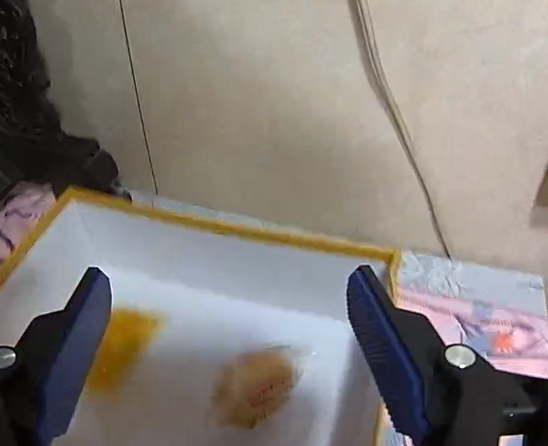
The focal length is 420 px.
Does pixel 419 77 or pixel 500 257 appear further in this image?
pixel 500 257

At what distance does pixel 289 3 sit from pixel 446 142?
20.2cm

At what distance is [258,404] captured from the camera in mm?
332

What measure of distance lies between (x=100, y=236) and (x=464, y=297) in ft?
1.327

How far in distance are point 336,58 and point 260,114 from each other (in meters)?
0.106

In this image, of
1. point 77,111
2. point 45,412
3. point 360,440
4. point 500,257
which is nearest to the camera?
point 45,412

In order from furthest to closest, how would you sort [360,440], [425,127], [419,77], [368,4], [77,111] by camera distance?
[77,111] > [425,127] > [419,77] > [368,4] > [360,440]

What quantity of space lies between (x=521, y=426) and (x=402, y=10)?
333 millimetres

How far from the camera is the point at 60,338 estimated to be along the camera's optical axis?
81 mm

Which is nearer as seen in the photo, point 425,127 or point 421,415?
point 421,415

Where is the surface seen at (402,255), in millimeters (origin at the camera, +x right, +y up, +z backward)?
(155, -42, -486)

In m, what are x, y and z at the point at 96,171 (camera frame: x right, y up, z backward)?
(-0.205, 0.056, -0.451)

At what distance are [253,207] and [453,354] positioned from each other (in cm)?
45.2

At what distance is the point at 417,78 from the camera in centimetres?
35.1

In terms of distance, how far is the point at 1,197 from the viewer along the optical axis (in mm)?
467

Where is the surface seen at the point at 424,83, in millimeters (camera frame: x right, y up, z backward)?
(141, 123, -351)

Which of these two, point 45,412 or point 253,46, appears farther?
point 253,46

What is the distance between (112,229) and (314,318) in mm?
221

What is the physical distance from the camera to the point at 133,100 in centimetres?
46.6

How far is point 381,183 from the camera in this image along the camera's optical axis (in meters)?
0.442

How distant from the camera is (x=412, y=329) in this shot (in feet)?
0.301

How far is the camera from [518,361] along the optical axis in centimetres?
36.8

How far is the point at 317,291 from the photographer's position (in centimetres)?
38.1
